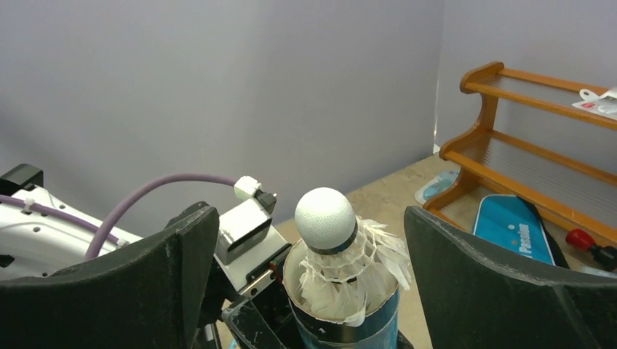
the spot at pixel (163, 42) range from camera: 54.5 cm
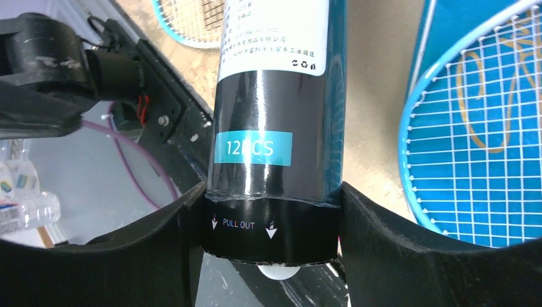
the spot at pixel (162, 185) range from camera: 39.7 cm
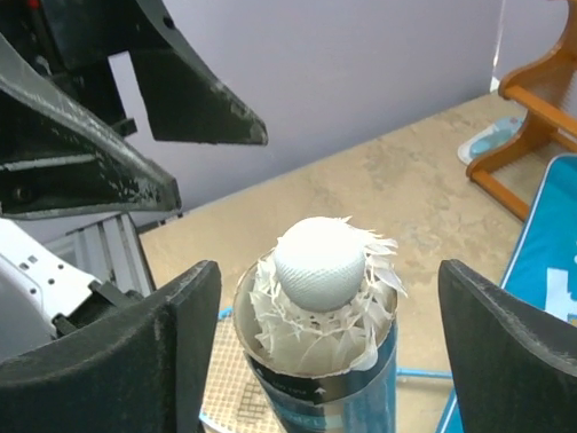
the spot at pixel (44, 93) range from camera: 19.3 cm
